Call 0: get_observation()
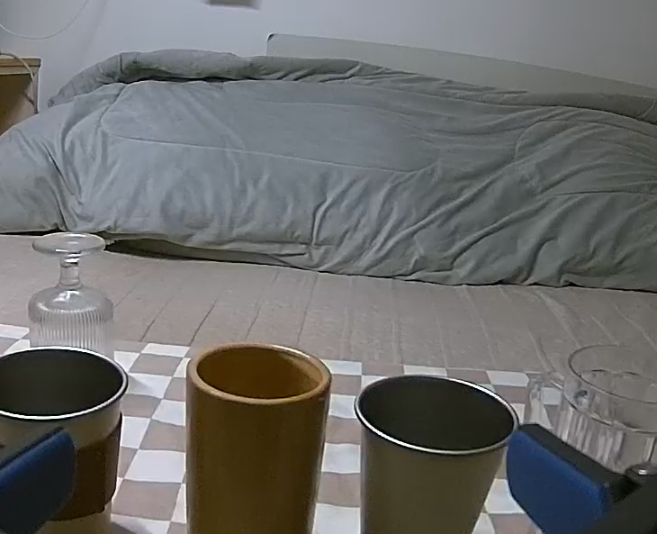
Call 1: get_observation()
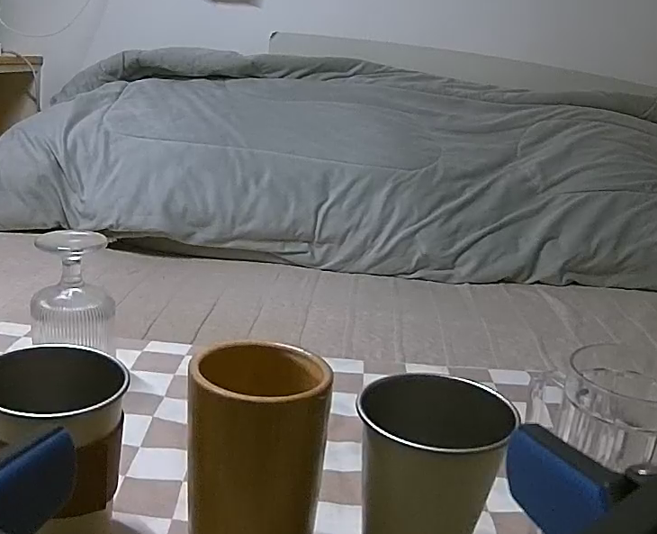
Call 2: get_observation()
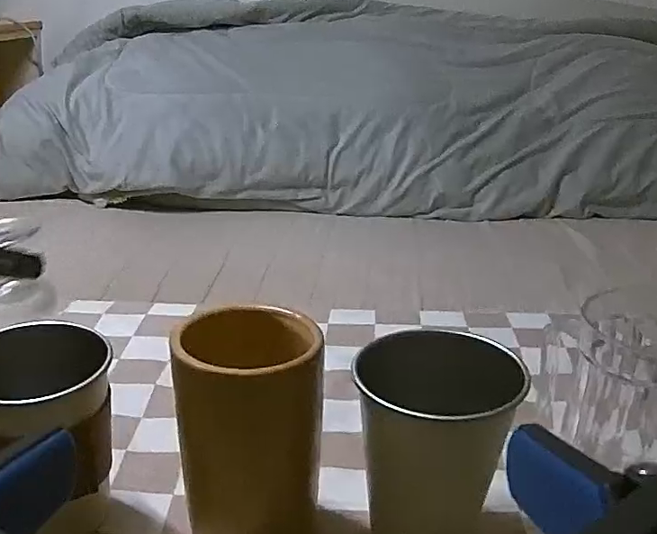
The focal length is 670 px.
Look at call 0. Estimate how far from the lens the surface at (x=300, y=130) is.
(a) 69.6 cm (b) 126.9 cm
b

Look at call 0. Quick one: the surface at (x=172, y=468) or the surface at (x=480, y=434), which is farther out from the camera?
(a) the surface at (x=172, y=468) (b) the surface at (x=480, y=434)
a

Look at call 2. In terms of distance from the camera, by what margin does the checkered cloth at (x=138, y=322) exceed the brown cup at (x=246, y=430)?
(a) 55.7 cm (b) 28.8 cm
b

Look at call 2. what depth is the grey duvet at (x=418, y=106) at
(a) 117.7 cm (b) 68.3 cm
a

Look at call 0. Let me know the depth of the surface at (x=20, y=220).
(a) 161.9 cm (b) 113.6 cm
b

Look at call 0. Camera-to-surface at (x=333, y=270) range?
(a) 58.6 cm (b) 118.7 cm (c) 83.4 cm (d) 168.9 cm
b

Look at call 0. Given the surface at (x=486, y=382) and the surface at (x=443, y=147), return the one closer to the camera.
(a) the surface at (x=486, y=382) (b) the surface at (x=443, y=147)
a

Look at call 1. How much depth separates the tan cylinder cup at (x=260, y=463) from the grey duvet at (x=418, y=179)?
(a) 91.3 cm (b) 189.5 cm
a

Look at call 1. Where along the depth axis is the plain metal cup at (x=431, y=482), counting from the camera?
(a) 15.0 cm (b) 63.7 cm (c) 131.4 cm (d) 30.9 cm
d

